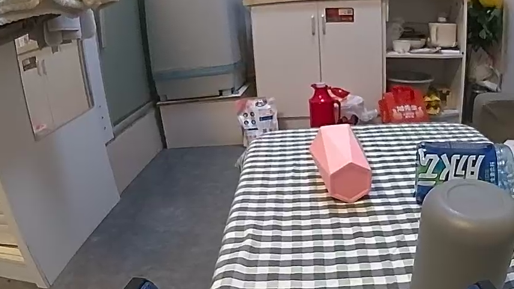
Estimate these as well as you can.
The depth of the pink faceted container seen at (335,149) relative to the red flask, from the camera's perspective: closer.
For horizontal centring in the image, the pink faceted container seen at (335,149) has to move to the left.
